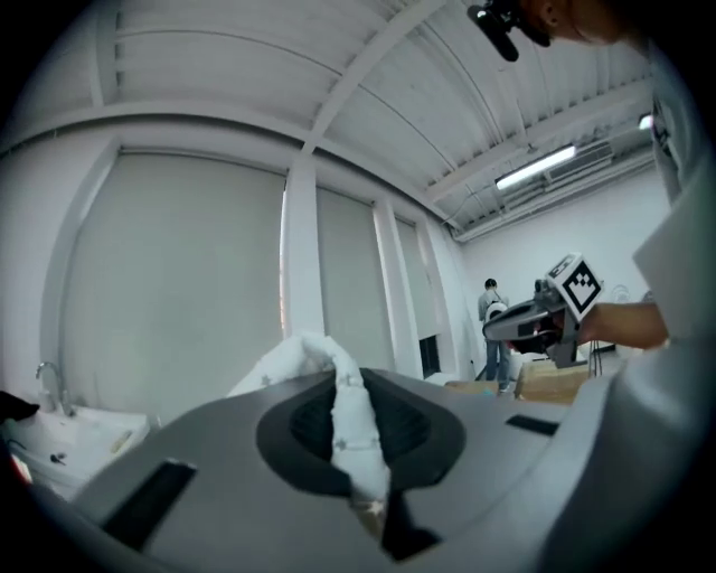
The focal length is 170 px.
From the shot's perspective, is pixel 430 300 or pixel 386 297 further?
pixel 430 300

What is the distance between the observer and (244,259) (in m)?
0.928

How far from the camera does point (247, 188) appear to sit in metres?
1.009

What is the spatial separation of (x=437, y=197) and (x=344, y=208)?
4.325ft

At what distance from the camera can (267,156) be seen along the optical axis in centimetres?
105.6

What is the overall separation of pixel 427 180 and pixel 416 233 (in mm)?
738

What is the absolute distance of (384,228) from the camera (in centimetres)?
172.4

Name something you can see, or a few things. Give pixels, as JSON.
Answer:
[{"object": "mat", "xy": [348, 419]}]

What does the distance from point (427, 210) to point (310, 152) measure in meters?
1.929

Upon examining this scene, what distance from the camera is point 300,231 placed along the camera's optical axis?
1.067 meters

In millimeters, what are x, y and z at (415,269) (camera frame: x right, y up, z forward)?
(720, 220, 2034)

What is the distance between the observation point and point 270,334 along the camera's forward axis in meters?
0.933

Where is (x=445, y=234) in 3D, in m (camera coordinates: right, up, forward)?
(1.525, 0.909, 2.669)

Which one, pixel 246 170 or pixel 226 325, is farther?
pixel 246 170

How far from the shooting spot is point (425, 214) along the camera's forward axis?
7.503 ft

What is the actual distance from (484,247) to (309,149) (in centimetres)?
331.4

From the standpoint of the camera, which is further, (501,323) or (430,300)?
(430,300)

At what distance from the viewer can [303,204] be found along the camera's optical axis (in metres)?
1.129
